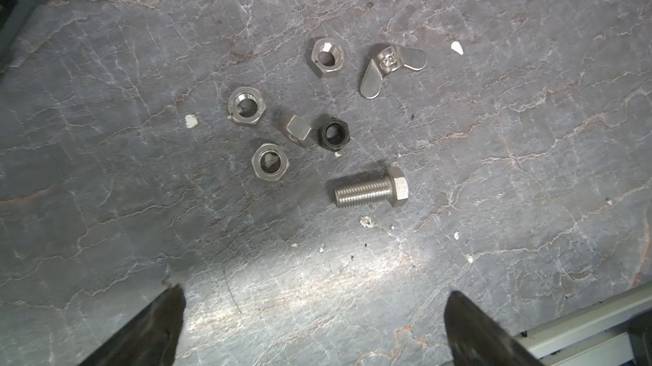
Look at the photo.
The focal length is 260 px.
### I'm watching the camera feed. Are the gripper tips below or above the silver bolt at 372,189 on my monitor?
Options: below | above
below

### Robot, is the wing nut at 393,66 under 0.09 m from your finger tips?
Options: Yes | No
No

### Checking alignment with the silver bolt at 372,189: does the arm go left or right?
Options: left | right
right

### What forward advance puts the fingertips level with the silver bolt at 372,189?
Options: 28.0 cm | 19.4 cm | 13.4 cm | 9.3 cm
9.3 cm

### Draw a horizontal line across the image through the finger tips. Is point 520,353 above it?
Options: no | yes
no

